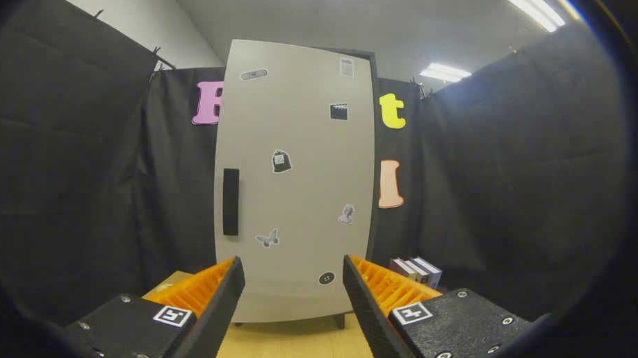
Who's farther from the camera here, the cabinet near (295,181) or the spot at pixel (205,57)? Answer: The spot at pixel (205,57).
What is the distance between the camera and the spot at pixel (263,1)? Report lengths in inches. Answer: Around 53.7 inches.
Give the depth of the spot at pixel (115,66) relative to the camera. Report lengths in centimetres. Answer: Around 62.4 centimetres.
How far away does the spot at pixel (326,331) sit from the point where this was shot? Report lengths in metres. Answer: Around 0.573 metres.
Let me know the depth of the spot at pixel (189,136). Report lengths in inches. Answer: Around 39.9 inches.
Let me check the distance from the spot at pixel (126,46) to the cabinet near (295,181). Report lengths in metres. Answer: Around 1.255 metres.
